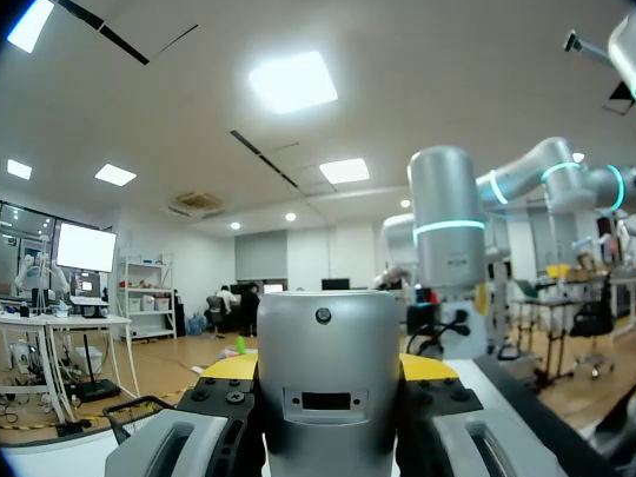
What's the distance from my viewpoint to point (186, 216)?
about 4.74m
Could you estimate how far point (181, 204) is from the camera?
about 4.18m
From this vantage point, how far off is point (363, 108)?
about 2.18m
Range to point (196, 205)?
about 4.33m
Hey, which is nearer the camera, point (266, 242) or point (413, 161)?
point (413, 161)
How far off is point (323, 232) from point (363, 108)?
about 3.59m
